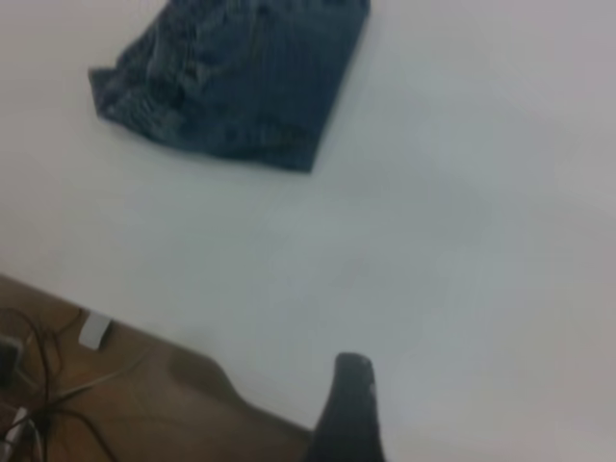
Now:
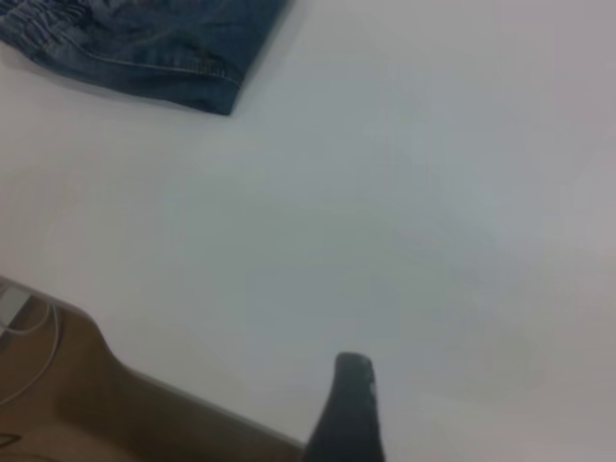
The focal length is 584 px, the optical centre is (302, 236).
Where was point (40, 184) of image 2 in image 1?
[163, 256]
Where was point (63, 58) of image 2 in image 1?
[166, 139]
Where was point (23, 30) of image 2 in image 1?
[130, 116]
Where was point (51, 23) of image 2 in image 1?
[152, 109]
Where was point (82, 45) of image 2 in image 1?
[180, 127]
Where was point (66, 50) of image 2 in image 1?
[168, 132]
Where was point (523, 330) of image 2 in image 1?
[579, 377]
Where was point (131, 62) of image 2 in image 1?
[223, 138]
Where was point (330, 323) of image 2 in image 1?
[411, 374]
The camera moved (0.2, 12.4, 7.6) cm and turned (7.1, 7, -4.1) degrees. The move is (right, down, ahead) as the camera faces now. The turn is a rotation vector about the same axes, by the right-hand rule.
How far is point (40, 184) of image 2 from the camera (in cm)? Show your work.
In image 1: (163, 256)
Lens distortion: small
Without the rotation = (163, 256) rotated by (-7.1, -7, 4.1) degrees = (79, 318)
Parallax in y = 318 − 184 = 134 px
Pixels from centre = 318 − 236 = 82 px
Depth = (focal length × move down − pixels from centre × move ahead) ÷ parallax = (584 × 12.4 − 82 × 7.6) ÷ 134 = (7241.6 − 623.2) ÷ 134 = 6618.4 ÷ 134 = 49.4 cm
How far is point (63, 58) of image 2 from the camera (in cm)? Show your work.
In image 1: (166, 139)
Lens distortion: small
Without the rotation = (166, 139) rotated by (-7.1, -7, 4.1) degrees = (96, 198)
Parallax in y = 198 − 58 = 140 px
Pixels from centre = 198 − 236 = -38 px
Depth = (focal length × move down − pixels from centre × move ahead) ÷ parallax = (584 × 12.4 − (-38) × 7.6) ÷ 140 = (7241.6 − (-288.8)) ÷ 140 = 7530.4 ÷ 140 = 53.8 cm
